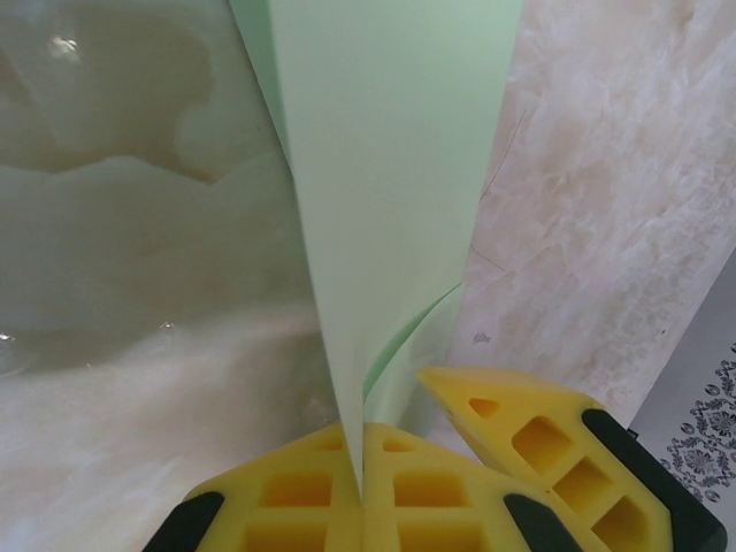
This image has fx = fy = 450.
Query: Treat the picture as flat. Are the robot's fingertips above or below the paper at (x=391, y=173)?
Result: Below
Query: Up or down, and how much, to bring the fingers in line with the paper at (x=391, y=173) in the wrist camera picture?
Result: Up by 4.5 centimeters
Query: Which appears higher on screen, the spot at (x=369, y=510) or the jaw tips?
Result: The jaw tips
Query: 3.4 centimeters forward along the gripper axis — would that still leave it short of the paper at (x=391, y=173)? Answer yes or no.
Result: Yes
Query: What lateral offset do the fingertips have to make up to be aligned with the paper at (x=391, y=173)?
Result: Right by 0.7 centimeters
